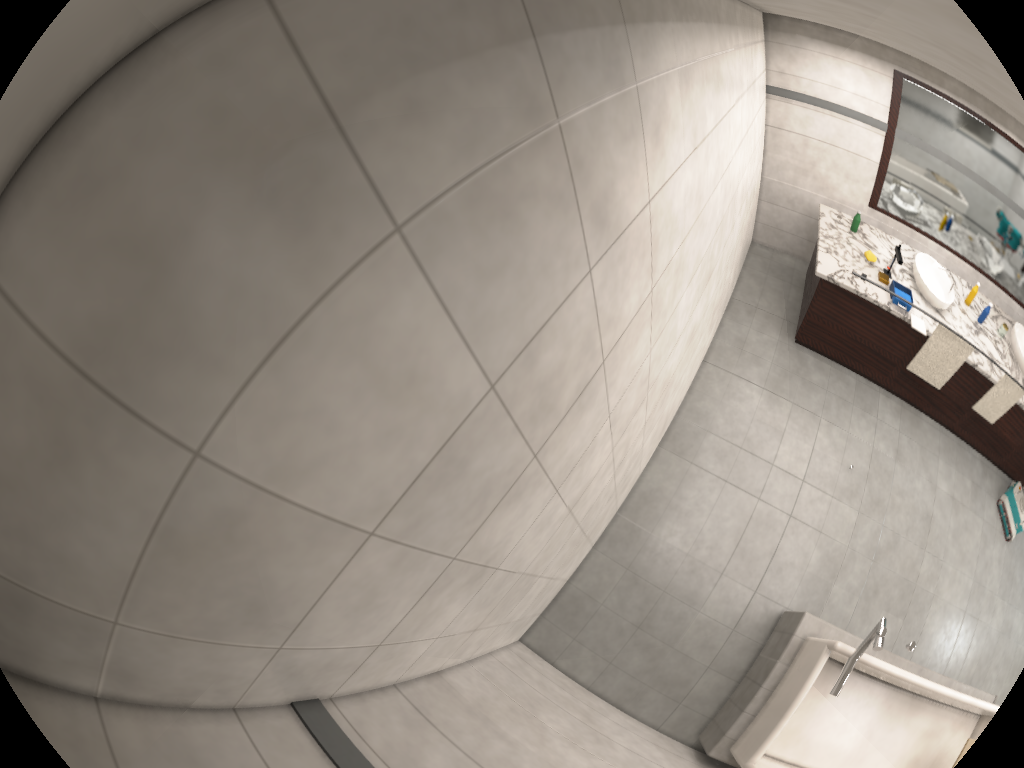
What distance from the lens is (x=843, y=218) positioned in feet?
6.555

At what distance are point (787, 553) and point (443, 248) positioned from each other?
2.747 meters

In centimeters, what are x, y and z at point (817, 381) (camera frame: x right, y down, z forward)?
(266.2, -2.2, 226.7)

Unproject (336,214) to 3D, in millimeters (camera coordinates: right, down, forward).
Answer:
(-158, -152, 265)

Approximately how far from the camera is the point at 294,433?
0.320 meters

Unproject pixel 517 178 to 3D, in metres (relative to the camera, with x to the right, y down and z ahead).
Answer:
(0.007, -0.268, 0.407)

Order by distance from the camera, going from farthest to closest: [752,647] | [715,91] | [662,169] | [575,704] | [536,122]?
1. [752,647]
2. [575,704]
3. [715,91]
4. [662,169]
5. [536,122]

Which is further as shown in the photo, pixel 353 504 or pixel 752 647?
pixel 752 647

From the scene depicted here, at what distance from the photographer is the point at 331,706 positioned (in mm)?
529

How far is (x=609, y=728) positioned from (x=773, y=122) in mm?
4881

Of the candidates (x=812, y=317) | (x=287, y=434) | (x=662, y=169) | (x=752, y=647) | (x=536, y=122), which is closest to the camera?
(x=287, y=434)

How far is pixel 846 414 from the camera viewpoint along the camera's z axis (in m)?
2.021

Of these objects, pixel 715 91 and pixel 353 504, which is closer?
pixel 353 504

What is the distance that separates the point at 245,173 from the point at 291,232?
0.227 ft

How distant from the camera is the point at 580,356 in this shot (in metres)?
0.764

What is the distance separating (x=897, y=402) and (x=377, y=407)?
3964 mm

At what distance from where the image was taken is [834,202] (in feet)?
7.126

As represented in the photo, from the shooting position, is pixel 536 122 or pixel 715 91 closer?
pixel 536 122

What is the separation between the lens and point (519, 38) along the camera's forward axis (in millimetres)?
289

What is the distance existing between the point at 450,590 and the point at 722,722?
2.119 m

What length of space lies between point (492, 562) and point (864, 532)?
2825 millimetres

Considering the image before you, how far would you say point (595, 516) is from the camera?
1745 mm

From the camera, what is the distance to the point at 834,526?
65.27 inches
